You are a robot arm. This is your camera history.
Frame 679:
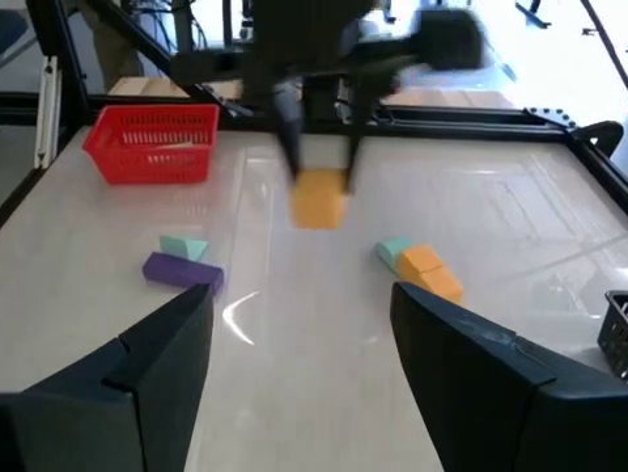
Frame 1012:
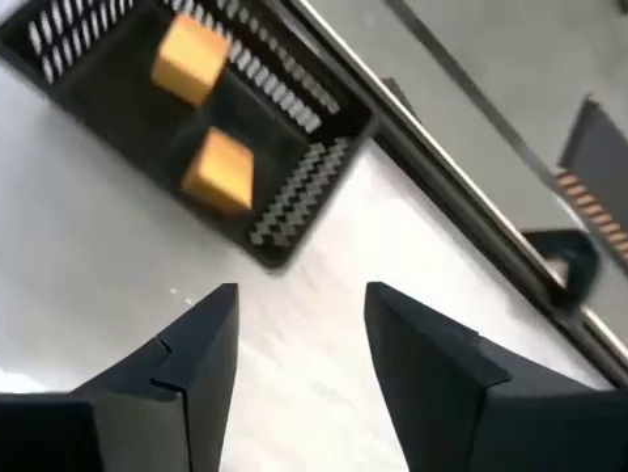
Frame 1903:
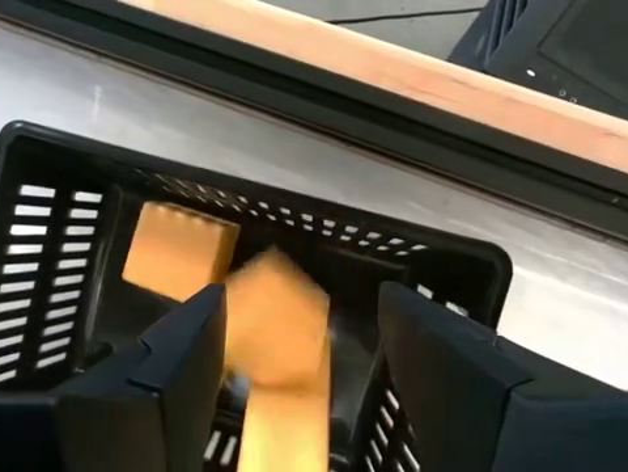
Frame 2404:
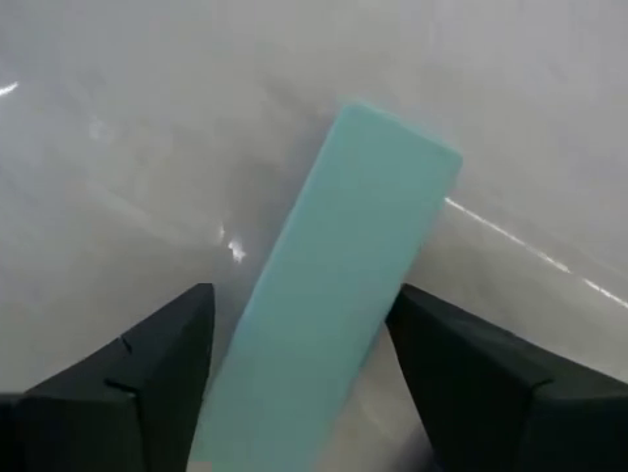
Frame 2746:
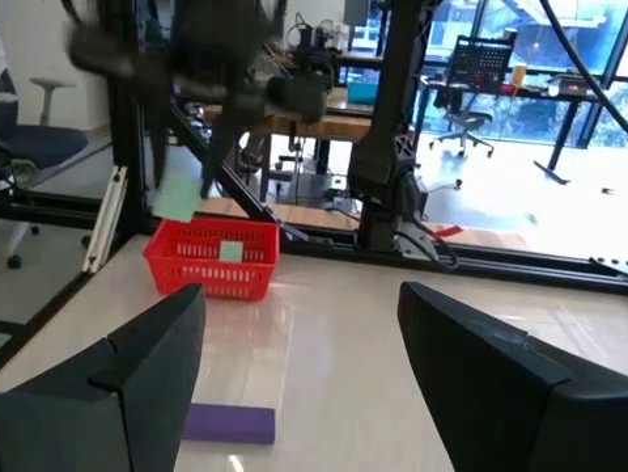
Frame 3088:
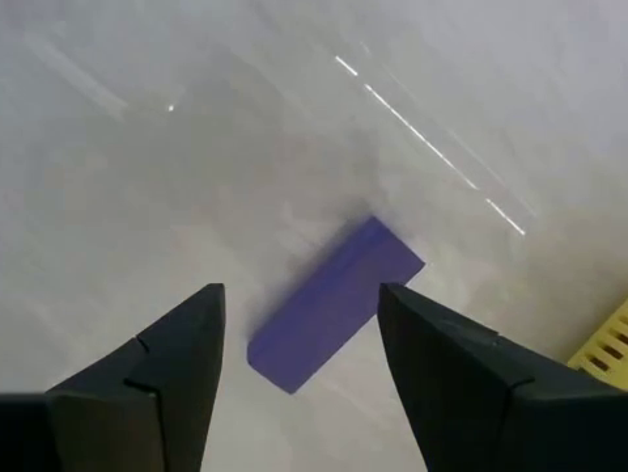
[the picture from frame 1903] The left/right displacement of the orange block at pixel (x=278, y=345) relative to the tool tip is 9 mm to the left.
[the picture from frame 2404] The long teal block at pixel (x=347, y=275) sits 22 mm from the gripper's fingertips.
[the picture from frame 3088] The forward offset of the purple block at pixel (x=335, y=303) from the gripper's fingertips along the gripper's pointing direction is 45 mm.
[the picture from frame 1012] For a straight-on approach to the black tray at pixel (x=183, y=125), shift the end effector 61 mm to the left and 27 mm up.
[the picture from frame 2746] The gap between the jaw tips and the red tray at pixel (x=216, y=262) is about 369 mm.
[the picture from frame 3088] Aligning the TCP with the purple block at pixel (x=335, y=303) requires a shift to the right.
